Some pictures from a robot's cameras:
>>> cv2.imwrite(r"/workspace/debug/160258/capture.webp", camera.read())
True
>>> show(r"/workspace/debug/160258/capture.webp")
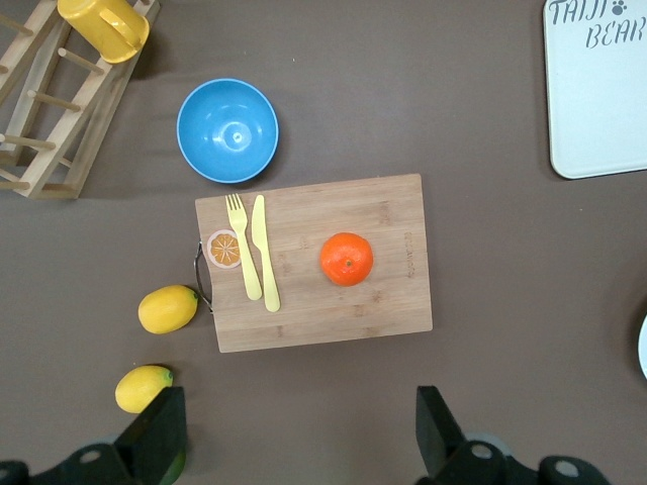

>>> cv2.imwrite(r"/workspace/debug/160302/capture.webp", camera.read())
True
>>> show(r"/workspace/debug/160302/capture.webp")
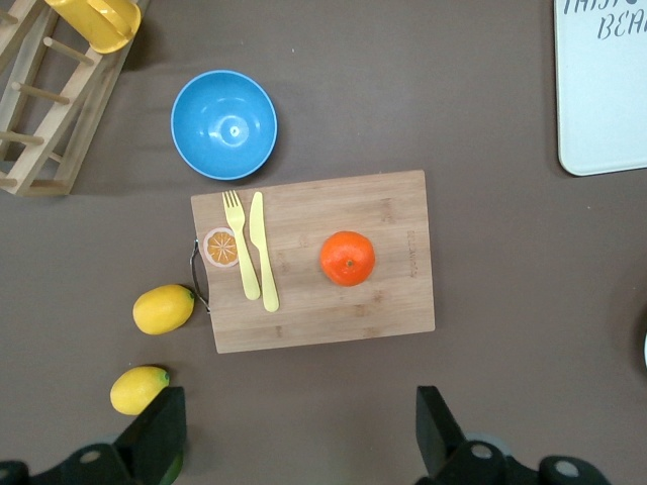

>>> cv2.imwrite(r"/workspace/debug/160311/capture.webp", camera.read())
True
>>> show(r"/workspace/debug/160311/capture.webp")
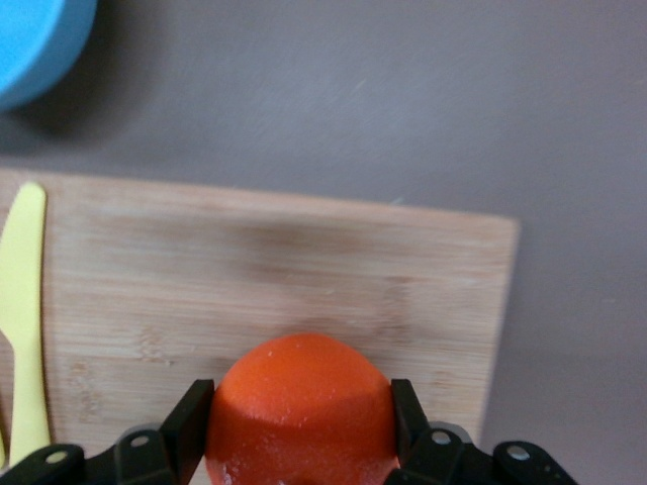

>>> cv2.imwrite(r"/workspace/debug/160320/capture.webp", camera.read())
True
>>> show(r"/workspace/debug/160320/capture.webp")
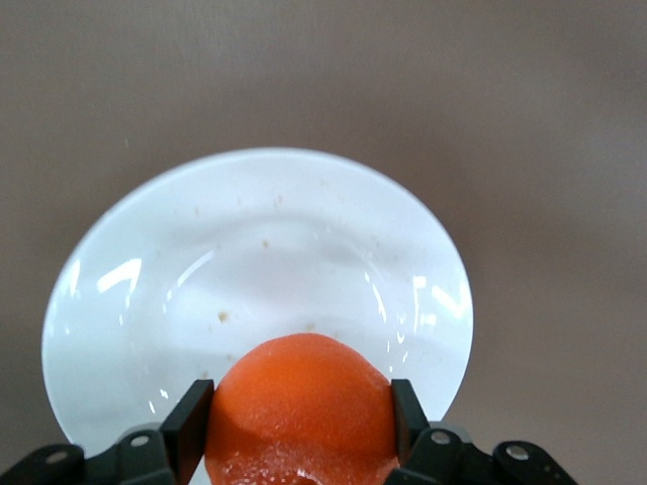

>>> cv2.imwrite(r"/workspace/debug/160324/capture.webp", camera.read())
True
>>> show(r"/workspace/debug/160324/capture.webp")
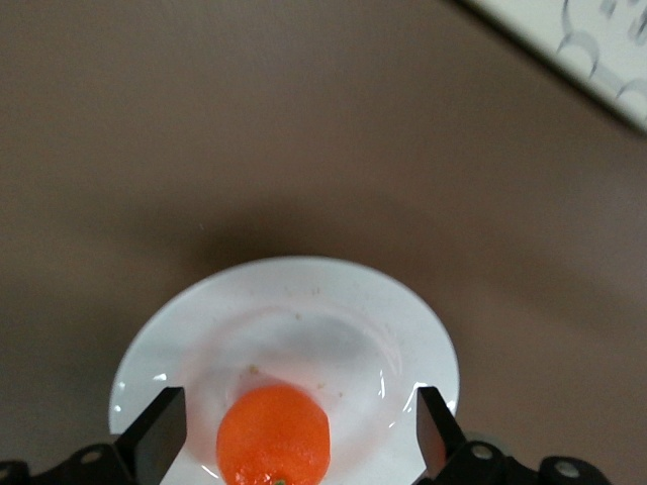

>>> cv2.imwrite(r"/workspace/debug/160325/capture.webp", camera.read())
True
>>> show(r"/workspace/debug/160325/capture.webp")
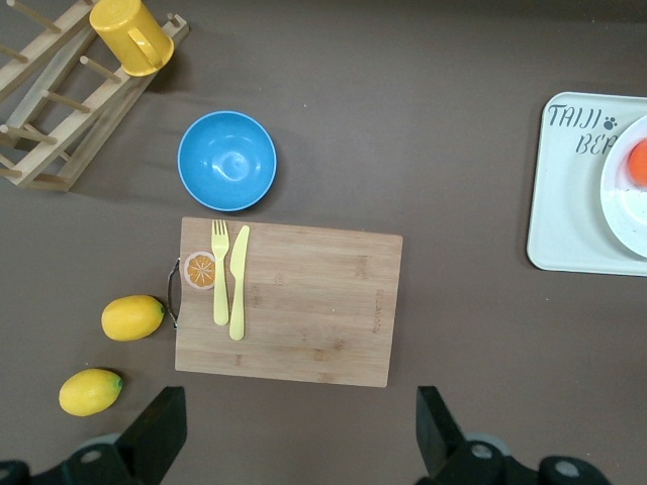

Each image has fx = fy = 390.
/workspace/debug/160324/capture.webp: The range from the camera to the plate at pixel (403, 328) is 254 millimeters.
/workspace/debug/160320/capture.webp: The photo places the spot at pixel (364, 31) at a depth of 205 millimeters.
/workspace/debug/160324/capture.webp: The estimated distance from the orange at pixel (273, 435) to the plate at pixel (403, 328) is 104 millimeters.
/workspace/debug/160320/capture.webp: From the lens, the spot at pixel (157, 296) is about 211 millimeters away.
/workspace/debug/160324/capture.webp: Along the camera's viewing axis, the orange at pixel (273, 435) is 233 millimeters out.
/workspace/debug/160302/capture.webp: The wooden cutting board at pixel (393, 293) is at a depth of 576 millimeters.
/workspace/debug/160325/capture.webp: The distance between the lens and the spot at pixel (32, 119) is 572 millimeters.
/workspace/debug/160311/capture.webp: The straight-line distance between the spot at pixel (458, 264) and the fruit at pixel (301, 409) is 113 millimeters.
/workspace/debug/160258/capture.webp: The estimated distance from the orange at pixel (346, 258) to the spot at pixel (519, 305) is 296 millimeters.
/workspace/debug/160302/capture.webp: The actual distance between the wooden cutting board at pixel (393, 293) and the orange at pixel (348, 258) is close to 111 millimeters.
